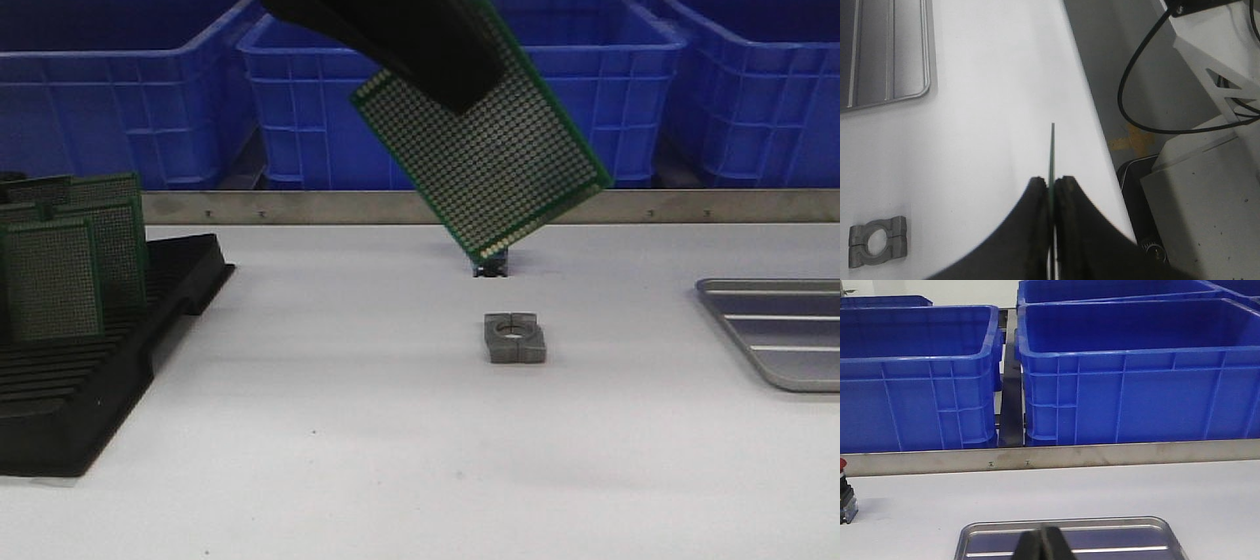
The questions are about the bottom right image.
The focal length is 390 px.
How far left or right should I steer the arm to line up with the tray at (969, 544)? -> 0.08 m left
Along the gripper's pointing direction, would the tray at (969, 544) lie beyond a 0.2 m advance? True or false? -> True
